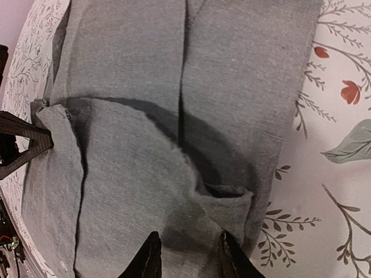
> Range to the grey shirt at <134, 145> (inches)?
Approx. 4.6 inches
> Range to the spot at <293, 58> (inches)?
Approx. 3.2 inches
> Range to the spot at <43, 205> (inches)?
Approx. 6.5 inches
